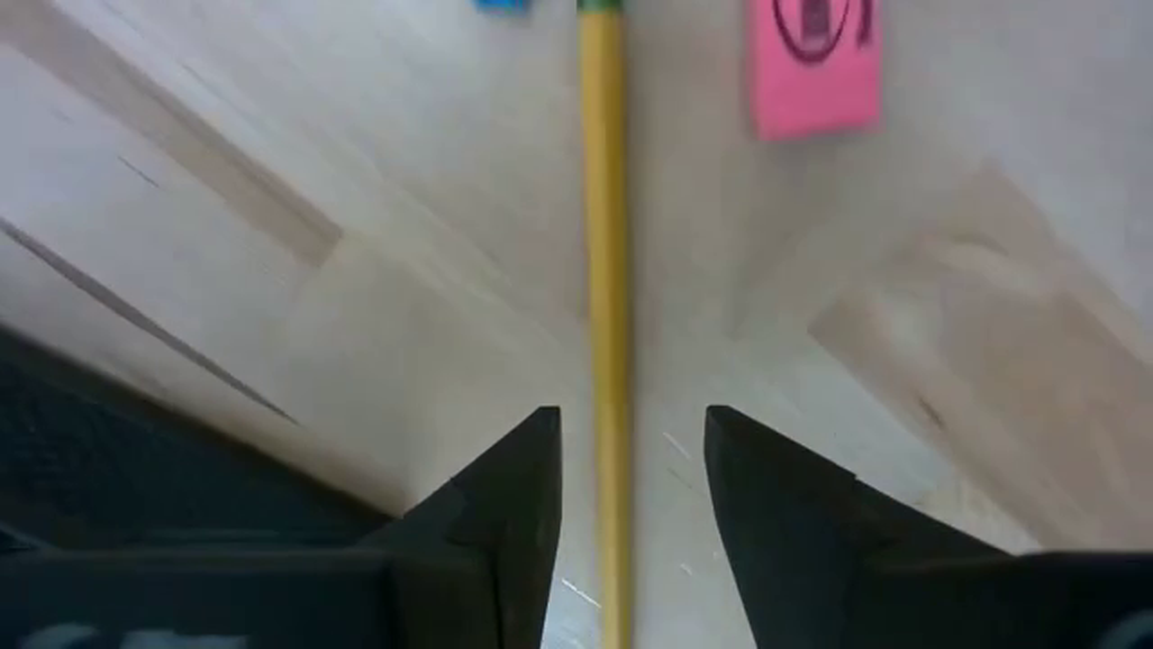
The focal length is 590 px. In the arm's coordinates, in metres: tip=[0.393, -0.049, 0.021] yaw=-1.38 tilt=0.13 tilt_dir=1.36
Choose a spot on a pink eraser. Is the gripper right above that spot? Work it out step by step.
Pink eraser: at (815, 67)
Spot straight below the gripper: (637, 409)
Offset right in the picture: about 0.027 m
Offset up in the picture: about 0.063 m
Picture right, in the arm's axes = (cos(yaw), sin(yaw)) = (cos(-1.38), sin(-1.38)) = (0.190, -0.982)
Picture up, in the arm's axes = (-sin(yaw), cos(yaw)) = (0.982, 0.190)
Move = offset right * picture right + offset up * picture up = 0.027 * (0.190, -0.982) + 0.063 * (0.982, 0.190) = (0.067, -0.015) m
New position = tip + move = (0.393, -0.049) + (0.067, -0.015) = (0.460, -0.064) m
Length of the move = sqrt(0.067^2 + (-0.015)^2) = 0.069 m
Lined up (within 0.02 m)? 0.069 >= 0.02, so no
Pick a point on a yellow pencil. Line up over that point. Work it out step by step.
Yellow pencil: at (604, 271)
Spot straight below the gripper: (637, 409)
Offset right in the picture: about -0.007 m
Offset up in the picture: about 0.029 m
Picture right, in the arm's axes = (cos(yaw), sin(yaw)) = (cos(-1.38), sin(-1.38)) = (0.190, -0.982)
Picture up, in the arm's axes = (-sin(yaw), cos(yaw)) = (0.982, 0.190)
Move = offset right * picture right + offset up * picture up = -0.007 * (0.190, -0.982) + 0.029 * (0.982, 0.190) = (0.027, 0.012) m
New position = tip + move = (0.393, -0.049) + (0.027, 0.012) = (0.420, -0.037) m
Length of the move = sqrt(0.027^2 + 0.012^2) = 0.030 m
Lined up before the move (within 0.02 m)? 0.030 >= 0.02, so no
